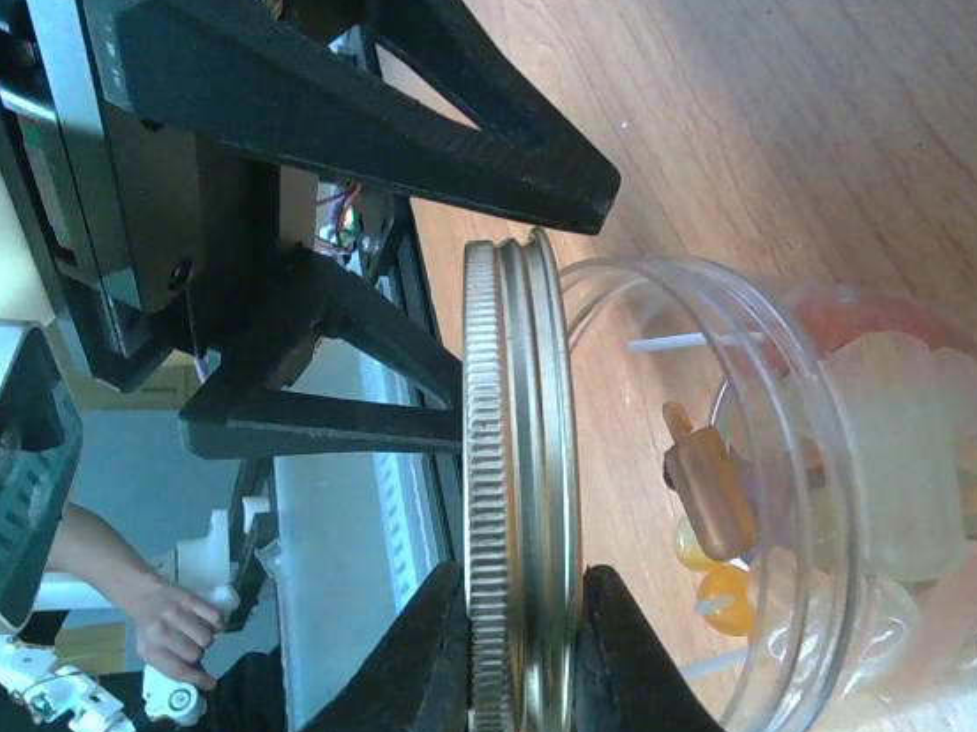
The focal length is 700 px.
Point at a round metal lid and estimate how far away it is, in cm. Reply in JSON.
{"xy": [523, 497], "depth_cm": 7.8}
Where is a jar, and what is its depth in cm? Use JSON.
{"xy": [884, 573], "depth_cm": 10.3}
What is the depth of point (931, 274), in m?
0.126
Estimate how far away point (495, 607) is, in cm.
7.5
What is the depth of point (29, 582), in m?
0.119
